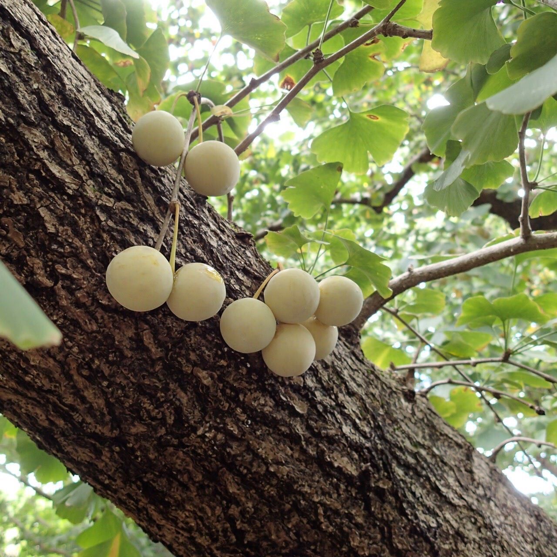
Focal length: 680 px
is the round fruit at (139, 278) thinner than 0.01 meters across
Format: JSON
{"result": false}
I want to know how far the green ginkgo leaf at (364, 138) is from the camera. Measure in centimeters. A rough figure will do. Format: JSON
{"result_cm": 42}
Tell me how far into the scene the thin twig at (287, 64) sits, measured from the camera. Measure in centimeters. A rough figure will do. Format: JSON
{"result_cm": 35}
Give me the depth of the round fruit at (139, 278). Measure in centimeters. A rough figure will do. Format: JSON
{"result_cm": 25}
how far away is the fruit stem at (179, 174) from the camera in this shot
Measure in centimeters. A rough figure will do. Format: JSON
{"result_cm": 28}
